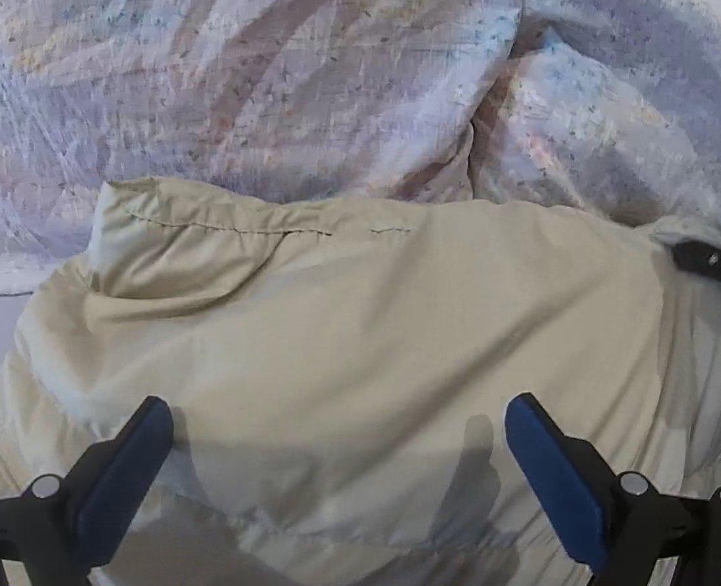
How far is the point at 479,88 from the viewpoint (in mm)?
213

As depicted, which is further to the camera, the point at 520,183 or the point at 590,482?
the point at 520,183

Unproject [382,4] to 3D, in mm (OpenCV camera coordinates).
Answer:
(14, -159, 184)

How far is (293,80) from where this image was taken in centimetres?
19.9

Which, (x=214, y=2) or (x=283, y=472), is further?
(x=214, y=2)

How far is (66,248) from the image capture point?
24.7 centimetres

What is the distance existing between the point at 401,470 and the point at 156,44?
226 mm

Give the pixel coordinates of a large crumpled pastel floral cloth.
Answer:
(244, 43)

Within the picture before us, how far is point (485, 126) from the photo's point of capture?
249 mm

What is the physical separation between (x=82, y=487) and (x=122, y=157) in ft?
0.680

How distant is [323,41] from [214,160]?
0.300 feet

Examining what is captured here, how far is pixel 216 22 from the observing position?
0.168 metres

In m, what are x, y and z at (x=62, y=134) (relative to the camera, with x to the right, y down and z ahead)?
(-0.182, -0.098, 0.186)

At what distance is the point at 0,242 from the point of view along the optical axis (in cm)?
23.7

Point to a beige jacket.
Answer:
(343,346)

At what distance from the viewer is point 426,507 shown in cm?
10.6

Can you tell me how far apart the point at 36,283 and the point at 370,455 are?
0.308 metres

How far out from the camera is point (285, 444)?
105 mm

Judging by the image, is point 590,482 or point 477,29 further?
point 477,29
